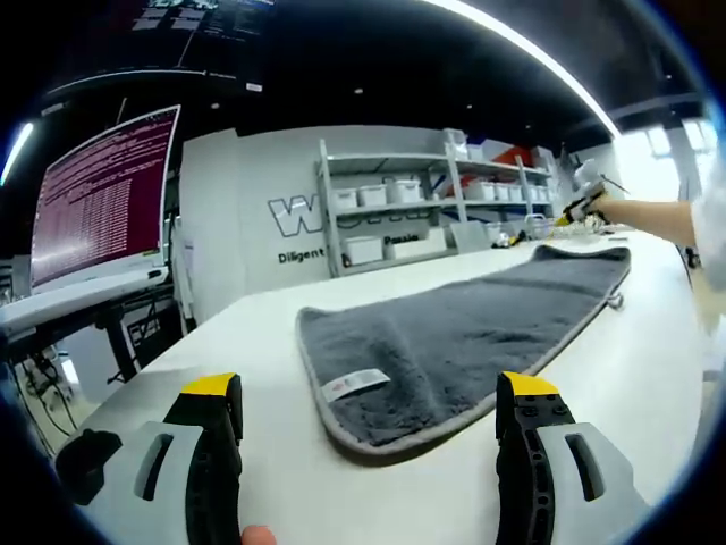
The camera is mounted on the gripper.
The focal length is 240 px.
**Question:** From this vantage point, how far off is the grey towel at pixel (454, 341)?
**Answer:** 0.2m

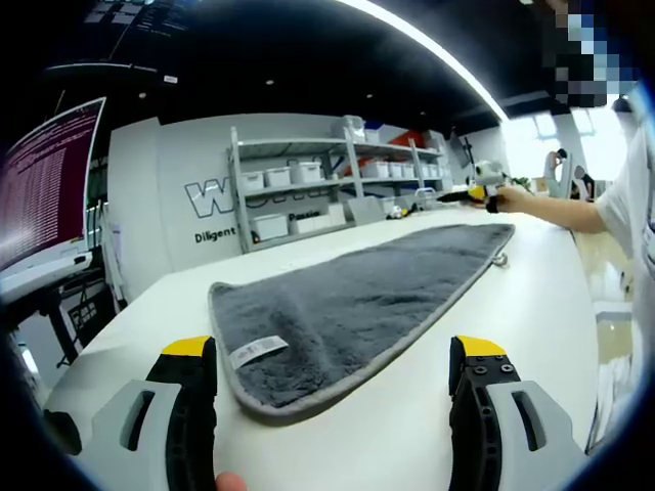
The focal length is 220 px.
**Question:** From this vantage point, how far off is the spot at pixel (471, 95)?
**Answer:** 2.9m

